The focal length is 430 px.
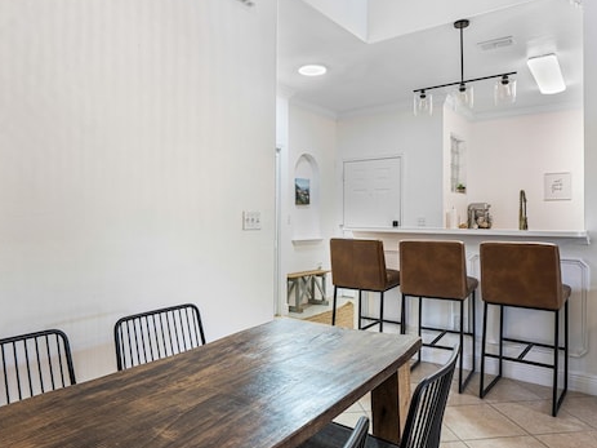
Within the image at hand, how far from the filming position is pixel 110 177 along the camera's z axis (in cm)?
183

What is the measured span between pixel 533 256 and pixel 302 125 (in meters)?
3.51

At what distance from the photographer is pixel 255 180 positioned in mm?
2578

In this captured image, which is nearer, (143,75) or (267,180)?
(143,75)

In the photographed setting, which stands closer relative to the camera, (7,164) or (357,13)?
(7,164)

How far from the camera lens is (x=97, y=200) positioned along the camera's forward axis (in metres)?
1.79

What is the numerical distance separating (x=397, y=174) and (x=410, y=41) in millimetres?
2190

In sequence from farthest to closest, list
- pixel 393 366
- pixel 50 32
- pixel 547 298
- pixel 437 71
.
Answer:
pixel 437 71
pixel 547 298
pixel 50 32
pixel 393 366

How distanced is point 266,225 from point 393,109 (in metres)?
3.55

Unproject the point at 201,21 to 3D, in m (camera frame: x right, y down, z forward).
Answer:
(-0.51, -1.06, 2.24)

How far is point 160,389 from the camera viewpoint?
1.12 metres

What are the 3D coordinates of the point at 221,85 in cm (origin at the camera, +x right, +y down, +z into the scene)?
(-43, -76, 235)

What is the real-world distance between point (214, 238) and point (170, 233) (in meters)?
0.29

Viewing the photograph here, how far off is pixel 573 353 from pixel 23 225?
3170 millimetres

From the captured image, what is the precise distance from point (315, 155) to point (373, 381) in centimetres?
464

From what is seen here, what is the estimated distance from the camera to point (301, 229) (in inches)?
214

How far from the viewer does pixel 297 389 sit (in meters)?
1.12

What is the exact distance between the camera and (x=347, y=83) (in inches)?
185

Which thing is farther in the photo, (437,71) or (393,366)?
(437,71)

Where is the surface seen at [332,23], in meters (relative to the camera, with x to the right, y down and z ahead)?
(0.25, -1.52, 3.25)

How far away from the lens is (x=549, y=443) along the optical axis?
2.19 m

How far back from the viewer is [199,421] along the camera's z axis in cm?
94

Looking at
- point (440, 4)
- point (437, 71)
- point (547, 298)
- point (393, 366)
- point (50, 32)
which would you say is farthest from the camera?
point (437, 71)
